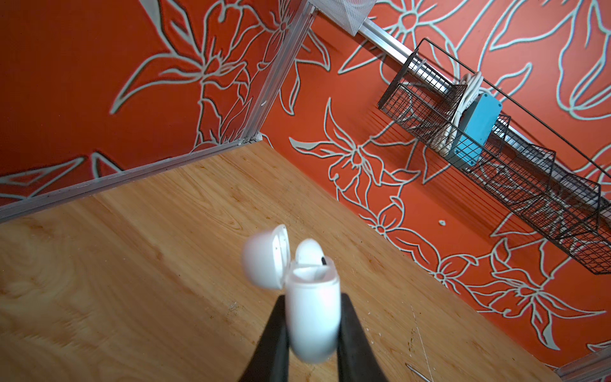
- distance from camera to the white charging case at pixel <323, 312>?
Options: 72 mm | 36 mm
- 72 mm
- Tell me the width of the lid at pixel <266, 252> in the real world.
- 20 mm.
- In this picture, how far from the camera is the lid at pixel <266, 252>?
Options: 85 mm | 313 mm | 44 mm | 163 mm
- 85 mm
